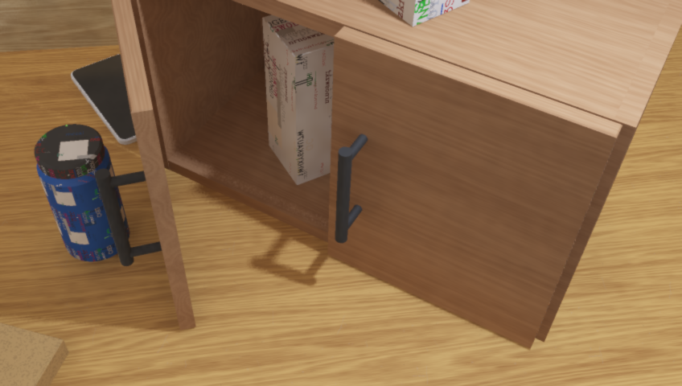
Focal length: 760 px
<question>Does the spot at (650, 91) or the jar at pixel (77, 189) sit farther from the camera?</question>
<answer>The jar at pixel (77, 189)</answer>
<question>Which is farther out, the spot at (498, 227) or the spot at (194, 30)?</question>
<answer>The spot at (194, 30)</answer>
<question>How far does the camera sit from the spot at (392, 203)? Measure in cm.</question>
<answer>Around 63.8cm</answer>
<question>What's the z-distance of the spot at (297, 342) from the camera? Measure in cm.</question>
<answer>Around 67.3cm</answer>
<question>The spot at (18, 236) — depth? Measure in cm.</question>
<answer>Around 74.4cm</answer>
